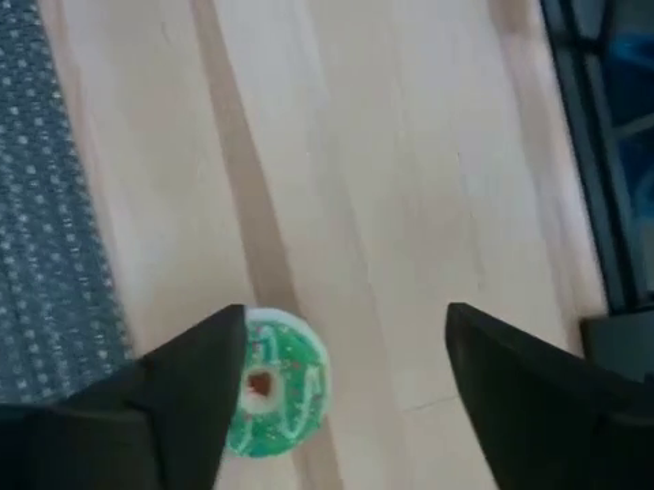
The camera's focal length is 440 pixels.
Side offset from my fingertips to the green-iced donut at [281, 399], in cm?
Left: 2.0cm
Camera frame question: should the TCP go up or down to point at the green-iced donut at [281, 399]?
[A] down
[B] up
[A]
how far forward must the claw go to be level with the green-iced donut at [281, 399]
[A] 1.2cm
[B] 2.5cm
[B]
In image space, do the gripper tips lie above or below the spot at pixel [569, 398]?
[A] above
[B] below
[A]
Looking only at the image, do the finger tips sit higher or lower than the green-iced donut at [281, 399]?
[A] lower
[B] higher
[B]
